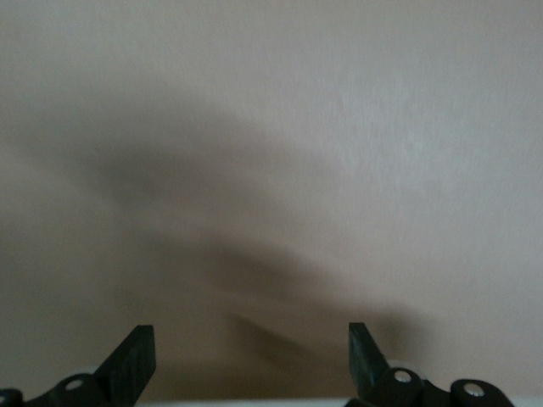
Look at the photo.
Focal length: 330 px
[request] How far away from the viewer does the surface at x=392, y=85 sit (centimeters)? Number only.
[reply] 17.3
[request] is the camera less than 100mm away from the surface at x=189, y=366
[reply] no
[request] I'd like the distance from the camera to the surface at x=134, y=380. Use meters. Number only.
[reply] 0.128
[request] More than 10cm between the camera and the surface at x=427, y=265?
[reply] yes
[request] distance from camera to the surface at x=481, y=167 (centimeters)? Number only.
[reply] 18.2
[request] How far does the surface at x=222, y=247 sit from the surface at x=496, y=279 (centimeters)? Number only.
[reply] 16.6
